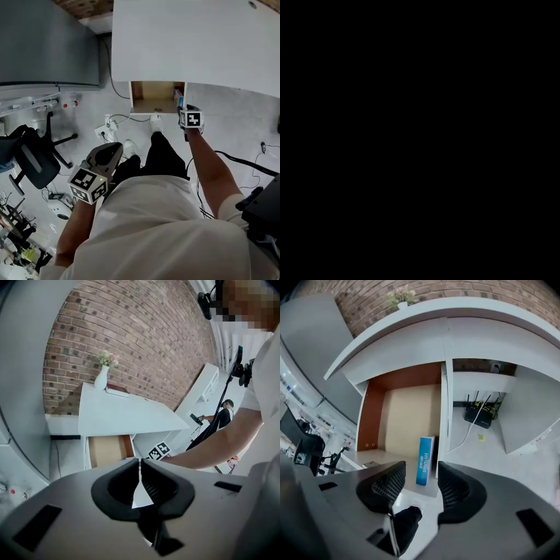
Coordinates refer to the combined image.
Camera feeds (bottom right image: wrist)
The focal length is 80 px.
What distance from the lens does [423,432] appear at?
29.7 cm

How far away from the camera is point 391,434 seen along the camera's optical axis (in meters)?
0.340

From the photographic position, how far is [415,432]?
12.11 inches

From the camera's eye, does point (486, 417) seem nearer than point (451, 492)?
No

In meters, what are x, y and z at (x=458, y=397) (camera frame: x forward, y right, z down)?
(0.800, 0.399, -0.242)

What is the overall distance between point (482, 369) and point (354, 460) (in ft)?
3.227

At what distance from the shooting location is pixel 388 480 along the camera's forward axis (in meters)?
0.067

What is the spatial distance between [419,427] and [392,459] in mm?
147

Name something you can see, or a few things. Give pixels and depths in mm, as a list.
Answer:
- router (482, 417): 736 mm
- small blue box (424, 461): 144 mm

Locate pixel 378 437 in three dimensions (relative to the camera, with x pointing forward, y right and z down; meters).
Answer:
(0.359, -0.192, 0.080)

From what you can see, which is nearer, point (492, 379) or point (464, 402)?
point (492, 379)

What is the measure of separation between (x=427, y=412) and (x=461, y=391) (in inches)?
24.66

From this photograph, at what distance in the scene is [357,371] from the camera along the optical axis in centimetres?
19.2

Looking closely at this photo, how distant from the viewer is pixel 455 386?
0.708 m

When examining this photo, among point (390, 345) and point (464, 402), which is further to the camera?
point (464, 402)

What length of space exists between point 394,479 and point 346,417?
2.286 feet

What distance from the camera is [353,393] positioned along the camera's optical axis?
22.13 inches

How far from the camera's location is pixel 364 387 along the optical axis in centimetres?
29.7
